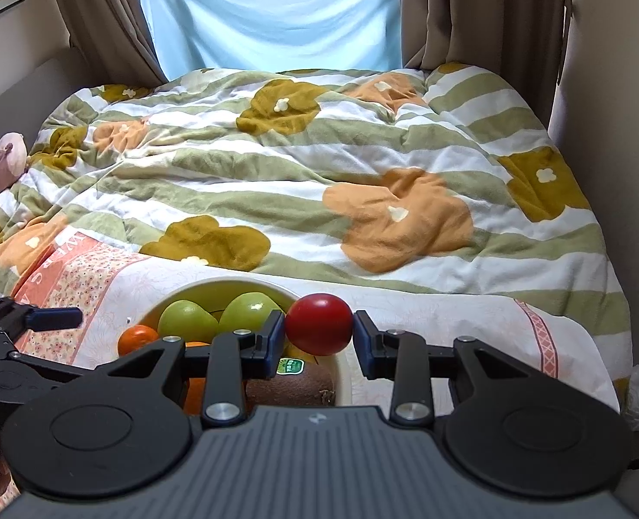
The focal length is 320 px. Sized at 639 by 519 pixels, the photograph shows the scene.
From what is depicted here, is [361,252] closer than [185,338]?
No

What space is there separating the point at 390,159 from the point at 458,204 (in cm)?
18.2

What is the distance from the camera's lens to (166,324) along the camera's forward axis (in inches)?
9.06

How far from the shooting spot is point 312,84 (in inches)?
31.80

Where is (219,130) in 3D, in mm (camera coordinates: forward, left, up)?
(819, 278, 357)

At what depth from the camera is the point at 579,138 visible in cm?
75.4

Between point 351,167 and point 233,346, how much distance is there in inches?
24.17

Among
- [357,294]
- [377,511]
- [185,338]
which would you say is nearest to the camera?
[377,511]

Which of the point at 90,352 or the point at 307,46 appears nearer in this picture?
the point at 90,352

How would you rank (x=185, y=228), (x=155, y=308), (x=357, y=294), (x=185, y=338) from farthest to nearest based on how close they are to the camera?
(x=185, y=228) > (x=357, y=294) > (x=155, y=308) > (x=185, y=338)

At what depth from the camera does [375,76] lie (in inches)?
38.19

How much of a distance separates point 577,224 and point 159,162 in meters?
0.974

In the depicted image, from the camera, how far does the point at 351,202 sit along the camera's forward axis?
591 mm

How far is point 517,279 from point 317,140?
51.1 centimetres

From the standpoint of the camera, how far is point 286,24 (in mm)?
1082

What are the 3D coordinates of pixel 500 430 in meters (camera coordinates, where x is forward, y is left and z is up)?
(0.048, -0.034, -0.033)

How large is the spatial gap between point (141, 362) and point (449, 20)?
1.091m

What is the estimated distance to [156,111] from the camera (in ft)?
3.169

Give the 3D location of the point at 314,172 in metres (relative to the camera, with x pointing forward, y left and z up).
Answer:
(0.688, 0.010, 0.189)

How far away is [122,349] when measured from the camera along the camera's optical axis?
221 mm

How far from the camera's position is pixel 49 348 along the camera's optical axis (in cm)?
27.2

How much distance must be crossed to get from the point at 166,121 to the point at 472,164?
90.0 cm

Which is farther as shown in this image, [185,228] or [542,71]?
[542,71]
